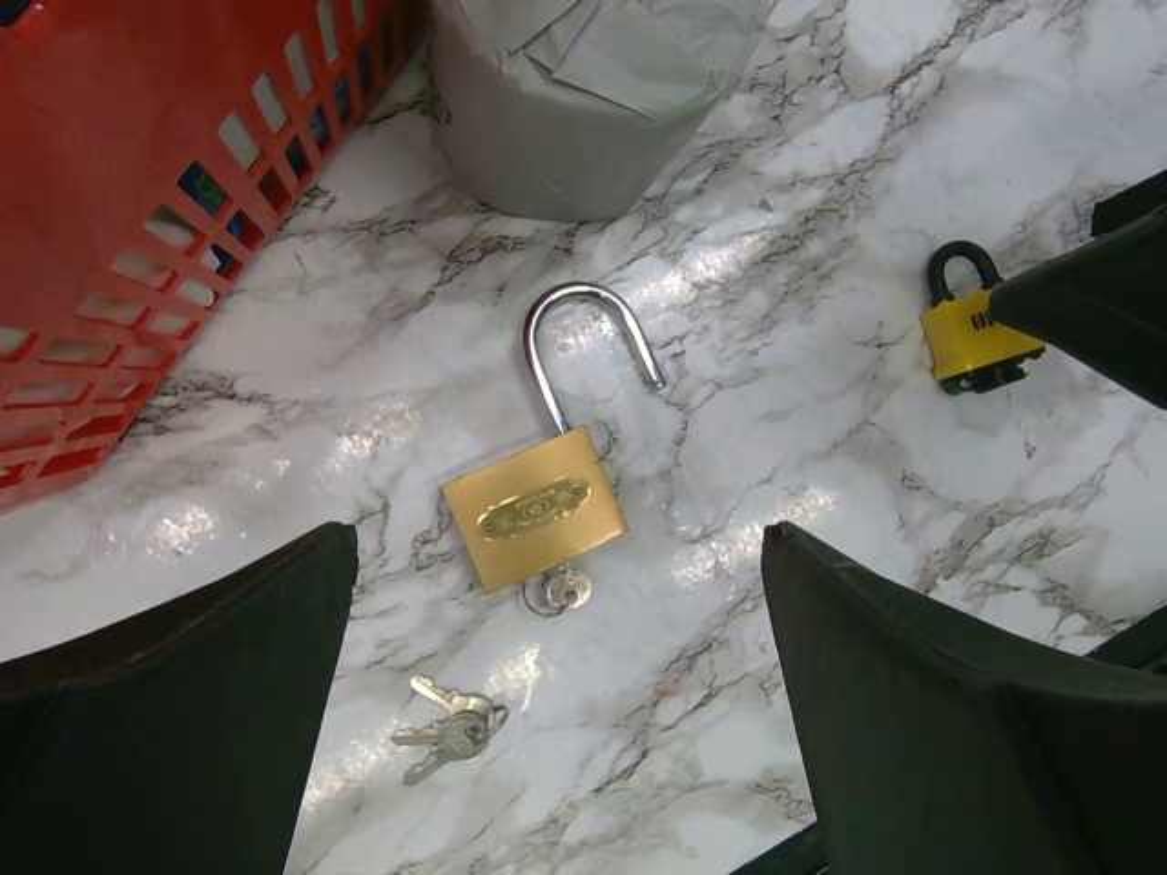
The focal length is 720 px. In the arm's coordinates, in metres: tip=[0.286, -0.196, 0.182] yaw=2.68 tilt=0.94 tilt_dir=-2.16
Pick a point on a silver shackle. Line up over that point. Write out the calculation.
Silver shackle: pixel (573, 290)
Where the gripper would land: (509, 512)
Offset right in the picture ≈ 0.028 m
Offset up in the picture ≈ 0.097 m
Picture right, in the arm's axes = (cos(yaw), sin(yaw)) = (cos(2.68), sin(2.68)) = (-0.895, 0.445)
Picture up, in the arm's axes = (-sin(yaw), cos(yaw)) = (-0.445, -0.895)
Move = offset right * picture right + offset up * picture up = 0.028 * (-0.895, 0.445) + 0.097 * (-0.445, -0.895) = (-0.068, -0.074) m
Target = tip + move = (0.286, -0.196) + (-0.068, -0.074) = (0.218, -0.270) m
Distance to move = sqrt((-0.068)^2 + (-0.074)^2) = 0.100 m
Lined up before the move (within 0.02 m)? 0.100 >= 0.02, so no
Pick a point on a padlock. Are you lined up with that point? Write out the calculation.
Padlock: pixel (978, 354)
Where the gripper would land: (509, 512)
Offset right in the picture ≈ 0.213 m
Offset up in the picture ≈ 0.070 m
Picture right, in the arm's axes = (cos(yaw), sin(yaw)) = (cos(2.68), sin(2.68)) = (-0.895, 0.445)
Picture up, in the arm's axes = (-sin(yaw), cos(yaw)) = (-0.445, -0.895)
Move = offset right * picture right + offset up * picture up = 0.213 * (-0.895, 0.445) + 0.070 * (-0.445, -0.895) = (-0.222, 0.032) m
Target = tip + move = (0.286, -0.196) + (-0.222, 0.032) = (0.064, -0.164) m
Distance to move = sqrt((-0.222)^2 + 0.032^2) = 0.224 m
Lined up (within 0.02 m)? 0.224 >= 0.02, so no
